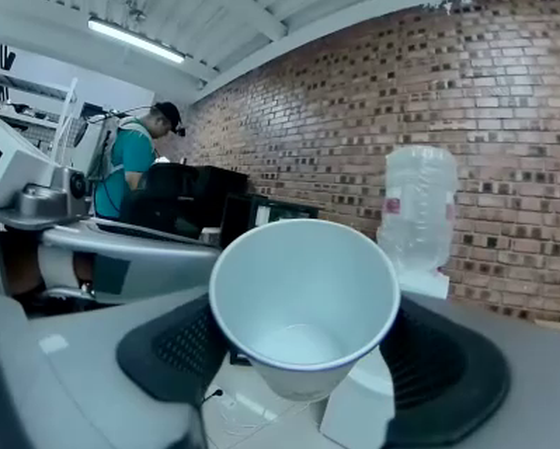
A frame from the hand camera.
- Looking at this photo, would you say the surface at (301, 114) is nearer to the camera than the surface at (195, 279)?
- No.
- Depth difference? the surface at (418, 162) vs. the surface at (163, 291).
- 0.459 m.
- What's the range from the camera to the surface at (209, 103)?
- 2.590 m.
- 0.5 m: is the surface at (468, 119) farther than that from the camera?
- Yes.
- Along the viewing direction, how far away is the surface at (503, 169)?
- 0.593 m.
